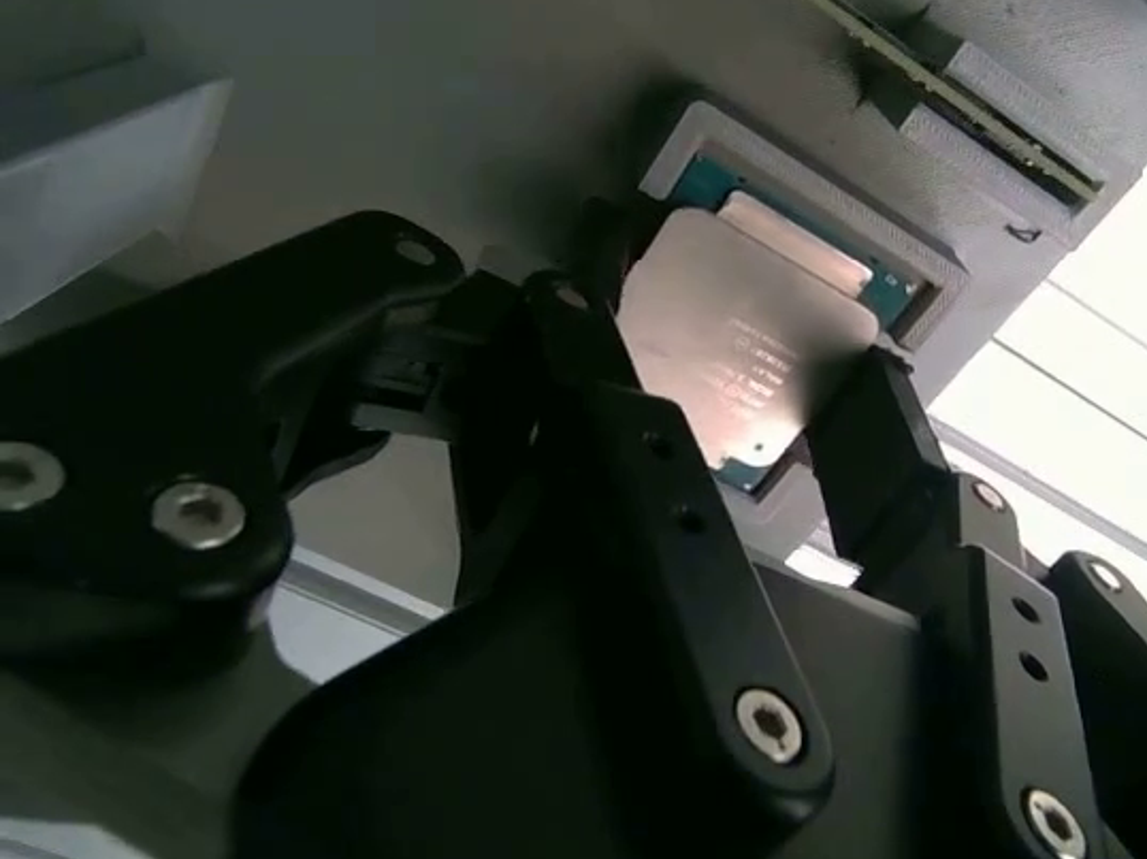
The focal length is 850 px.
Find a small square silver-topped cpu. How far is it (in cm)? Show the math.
Location: (736, 331)
Endpoints: (646, 254), (813, 409)
Span in pixels = sqrt((813 - 646)^2 + (409 - 254)^2) = 228 px
True span ≈ 4.1 cm
Distance from the camera = focal length * true span / span in pixels = 850 * 4.1 / 228 = 15.3 cm
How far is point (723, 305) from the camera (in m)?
0.141
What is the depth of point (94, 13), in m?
0.137
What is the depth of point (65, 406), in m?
0.064
